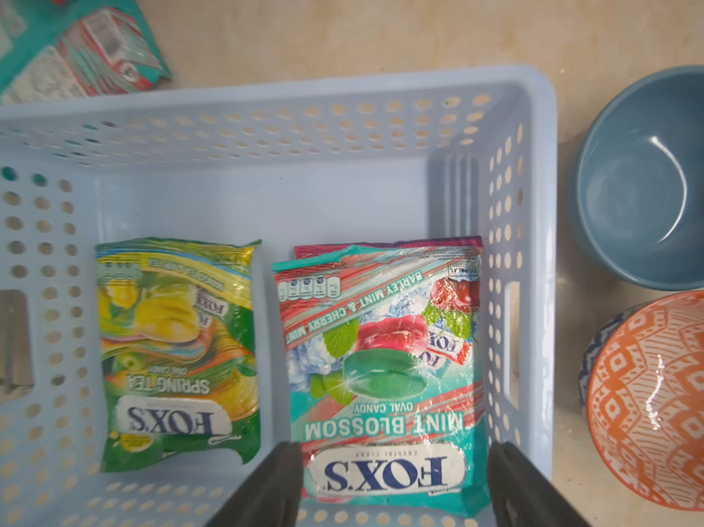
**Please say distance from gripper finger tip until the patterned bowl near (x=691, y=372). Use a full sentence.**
Right now, the patterned bowl near (x=691, y=372) is 9.1 in from the gripper tips.

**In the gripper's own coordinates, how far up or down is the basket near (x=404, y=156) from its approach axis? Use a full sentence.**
In the gripper's frame, the vertical correction needed to align with the basket near (x=404, y=156) is 2.6 in up.

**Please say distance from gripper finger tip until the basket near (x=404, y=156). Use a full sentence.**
Right now, the basket near (x=404, y=156) is 6.9 in from the gripper tips.

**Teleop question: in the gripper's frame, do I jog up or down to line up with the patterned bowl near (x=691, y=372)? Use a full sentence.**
In the tool frame, pointing straight at the patterned bowl near (x=691, y=372) requires the gripper to move down.

